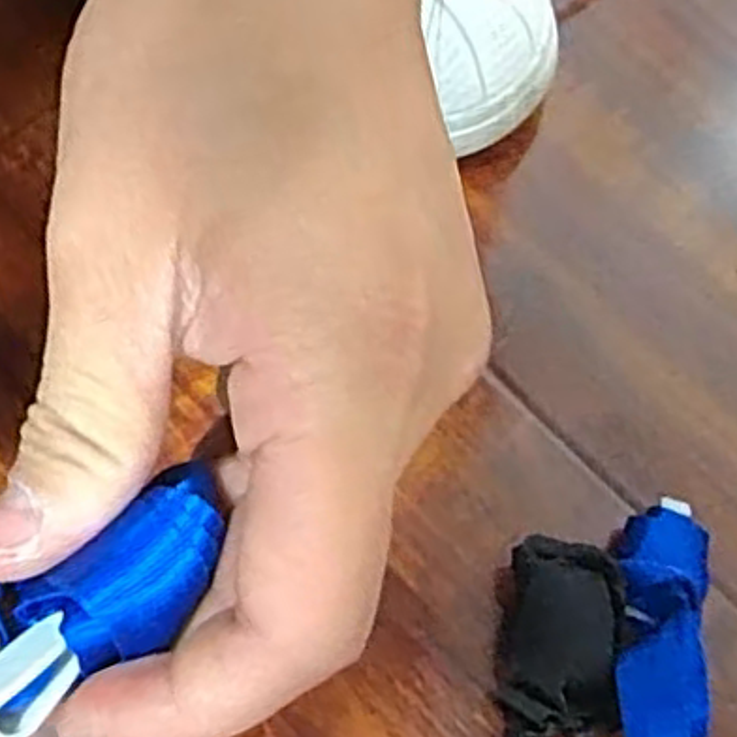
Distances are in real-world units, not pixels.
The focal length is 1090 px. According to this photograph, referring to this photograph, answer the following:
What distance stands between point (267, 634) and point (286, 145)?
0.198ft

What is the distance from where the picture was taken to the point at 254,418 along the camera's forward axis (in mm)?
135

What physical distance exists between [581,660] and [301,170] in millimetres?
199

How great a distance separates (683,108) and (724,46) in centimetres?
3.3

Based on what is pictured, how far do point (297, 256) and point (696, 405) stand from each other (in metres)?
0.234

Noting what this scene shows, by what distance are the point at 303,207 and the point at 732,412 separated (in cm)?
23.8

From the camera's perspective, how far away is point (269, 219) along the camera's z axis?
0.444ft

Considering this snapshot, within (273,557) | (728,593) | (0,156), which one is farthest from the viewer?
(0,156)

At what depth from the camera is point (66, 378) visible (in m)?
0.149

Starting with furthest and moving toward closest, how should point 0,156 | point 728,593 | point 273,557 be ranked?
point 0,156
point 728,593
point 273,557

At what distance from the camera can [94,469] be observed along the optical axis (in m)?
0.148

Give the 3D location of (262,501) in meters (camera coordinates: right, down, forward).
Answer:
(-0.013, 0.016, 0.133)

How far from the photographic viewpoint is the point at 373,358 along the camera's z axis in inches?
5.24

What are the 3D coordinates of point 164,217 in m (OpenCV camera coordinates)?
(-0.026, -0.019, 0.141)

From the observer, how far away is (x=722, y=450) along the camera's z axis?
1.100 feet

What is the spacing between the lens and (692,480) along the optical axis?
332 millimetres

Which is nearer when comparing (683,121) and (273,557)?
(273,557)

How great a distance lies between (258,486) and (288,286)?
2.5cm

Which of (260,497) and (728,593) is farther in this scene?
(728,593)

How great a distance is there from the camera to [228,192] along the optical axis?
13.7 centimetres

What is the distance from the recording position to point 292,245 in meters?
0.135

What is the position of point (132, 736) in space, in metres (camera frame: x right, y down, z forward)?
(-0.031, 0.048, 0.140)
